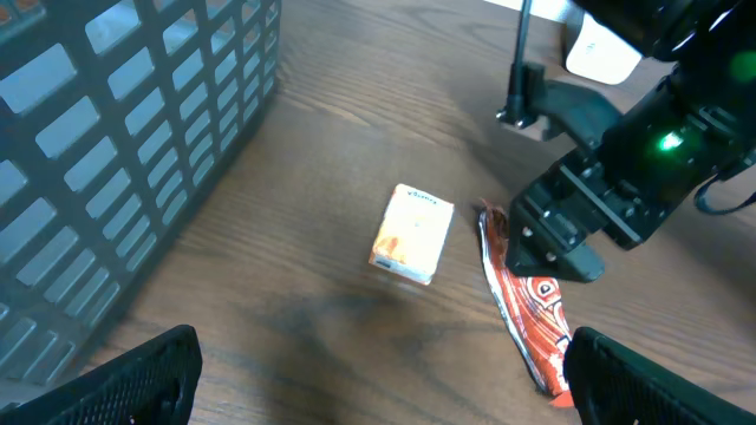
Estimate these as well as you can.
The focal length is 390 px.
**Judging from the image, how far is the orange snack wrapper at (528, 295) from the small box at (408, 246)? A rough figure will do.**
4 inches

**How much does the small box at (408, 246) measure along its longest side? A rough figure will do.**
3 inches

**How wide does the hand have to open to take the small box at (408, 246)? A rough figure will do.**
2 inches

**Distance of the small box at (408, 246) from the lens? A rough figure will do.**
12 inches

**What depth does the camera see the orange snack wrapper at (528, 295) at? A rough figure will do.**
12 inches

